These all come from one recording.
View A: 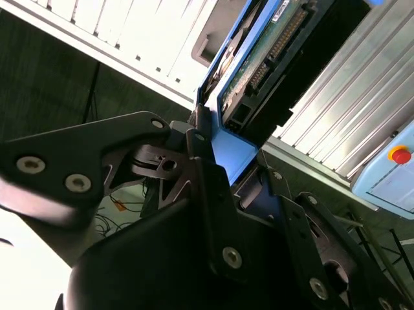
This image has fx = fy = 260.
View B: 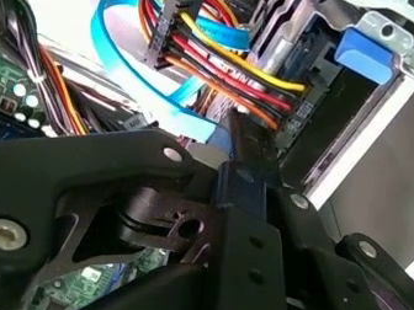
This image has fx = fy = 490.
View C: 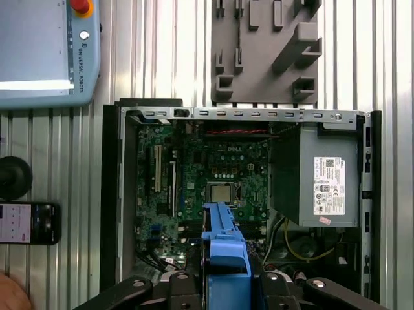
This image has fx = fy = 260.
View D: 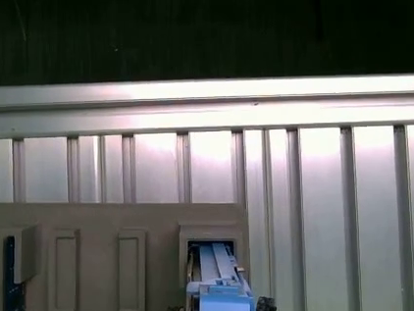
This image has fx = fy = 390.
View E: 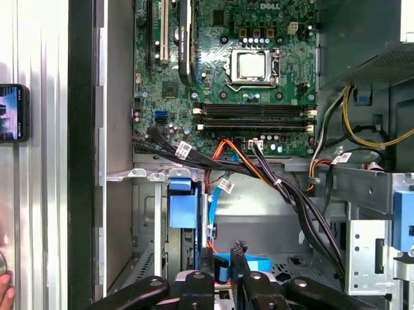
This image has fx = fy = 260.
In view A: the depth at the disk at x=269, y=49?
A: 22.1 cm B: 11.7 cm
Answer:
B
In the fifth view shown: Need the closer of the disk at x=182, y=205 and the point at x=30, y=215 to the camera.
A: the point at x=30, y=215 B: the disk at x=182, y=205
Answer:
B
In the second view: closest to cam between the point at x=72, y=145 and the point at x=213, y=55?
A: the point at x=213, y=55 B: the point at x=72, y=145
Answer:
B
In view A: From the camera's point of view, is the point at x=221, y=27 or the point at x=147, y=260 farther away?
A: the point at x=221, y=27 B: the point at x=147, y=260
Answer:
A
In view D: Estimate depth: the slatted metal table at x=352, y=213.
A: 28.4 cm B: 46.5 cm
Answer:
A
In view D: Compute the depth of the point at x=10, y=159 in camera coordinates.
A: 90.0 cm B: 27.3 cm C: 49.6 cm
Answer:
B
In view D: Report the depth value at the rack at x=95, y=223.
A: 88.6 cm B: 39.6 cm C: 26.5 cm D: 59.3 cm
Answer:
C
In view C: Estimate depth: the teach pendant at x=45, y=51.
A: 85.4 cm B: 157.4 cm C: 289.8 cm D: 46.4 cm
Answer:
D
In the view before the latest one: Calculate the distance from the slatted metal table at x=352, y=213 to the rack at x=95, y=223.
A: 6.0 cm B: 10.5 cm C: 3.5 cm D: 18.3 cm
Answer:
D
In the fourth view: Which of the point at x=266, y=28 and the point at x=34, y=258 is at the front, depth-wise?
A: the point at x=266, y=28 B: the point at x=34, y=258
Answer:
B
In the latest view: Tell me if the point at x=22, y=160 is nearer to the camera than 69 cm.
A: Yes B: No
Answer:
A
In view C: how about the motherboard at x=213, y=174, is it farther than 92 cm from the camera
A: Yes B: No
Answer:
B
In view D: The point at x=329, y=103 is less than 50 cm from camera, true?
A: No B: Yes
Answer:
B
